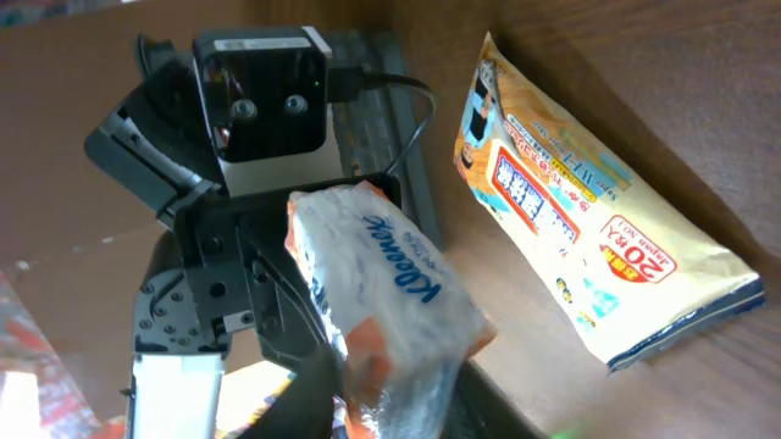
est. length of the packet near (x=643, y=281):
8 inches
